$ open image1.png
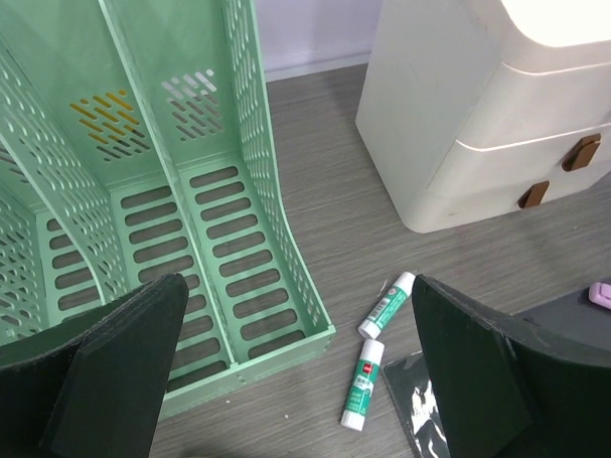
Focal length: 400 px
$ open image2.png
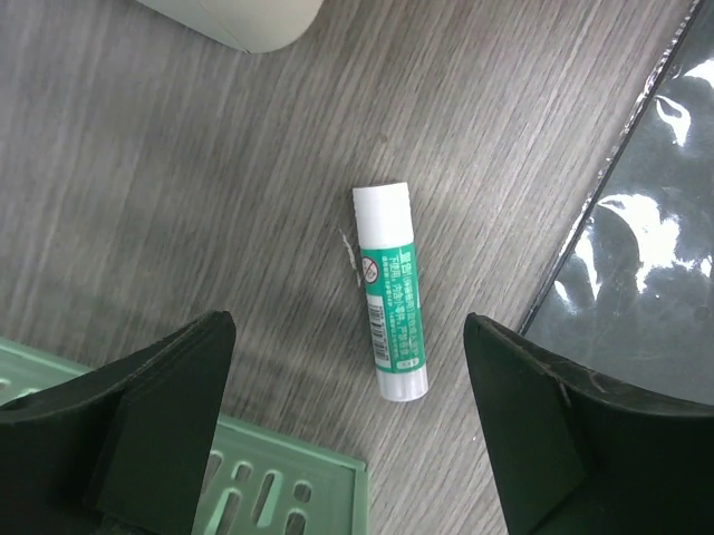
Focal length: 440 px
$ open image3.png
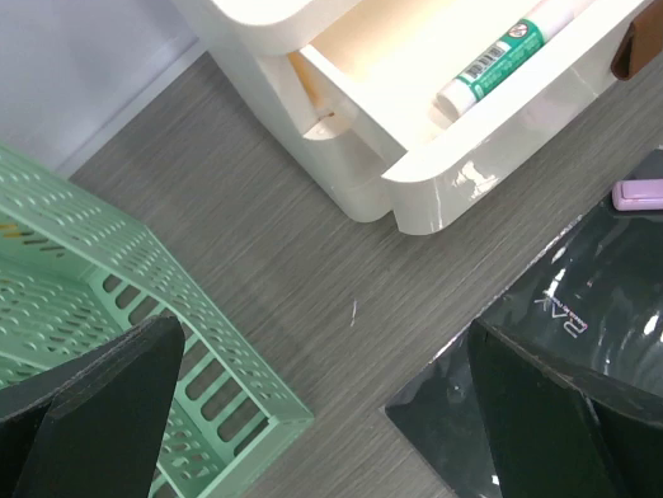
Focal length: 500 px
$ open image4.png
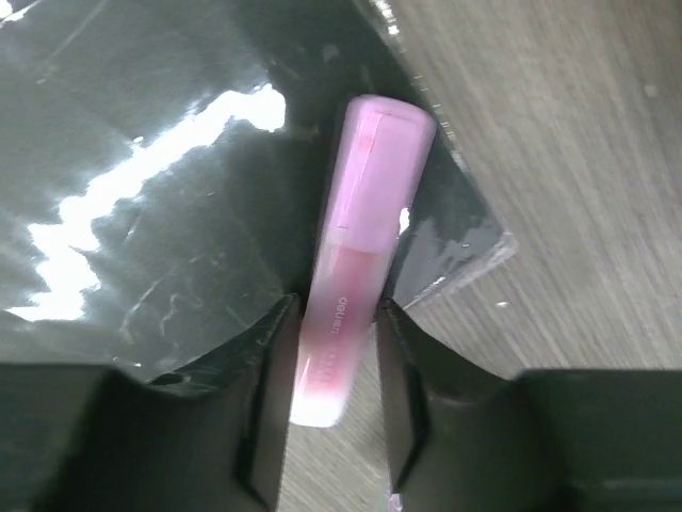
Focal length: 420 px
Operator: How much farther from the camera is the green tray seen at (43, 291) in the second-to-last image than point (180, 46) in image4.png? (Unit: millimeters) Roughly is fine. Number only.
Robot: 292
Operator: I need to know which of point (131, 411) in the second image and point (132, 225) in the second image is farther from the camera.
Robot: point (132, 225) in the second image
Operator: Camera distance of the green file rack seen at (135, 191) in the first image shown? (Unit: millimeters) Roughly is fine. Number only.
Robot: 451
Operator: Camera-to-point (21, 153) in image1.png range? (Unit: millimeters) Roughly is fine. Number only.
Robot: 248
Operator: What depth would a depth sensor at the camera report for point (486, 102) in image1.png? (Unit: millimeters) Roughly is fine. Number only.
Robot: 283
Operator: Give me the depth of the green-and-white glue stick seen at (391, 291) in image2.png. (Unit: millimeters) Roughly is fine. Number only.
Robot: 154
